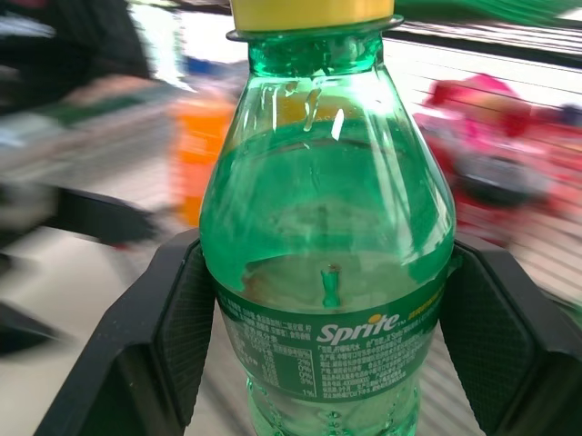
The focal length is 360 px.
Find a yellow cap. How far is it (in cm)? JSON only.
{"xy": [255, 15], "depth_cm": 5.9}
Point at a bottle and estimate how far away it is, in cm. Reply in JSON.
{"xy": [358, 308], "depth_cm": 6.3}
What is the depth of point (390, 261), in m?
0.06
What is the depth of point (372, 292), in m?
0.06
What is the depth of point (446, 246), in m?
0.07
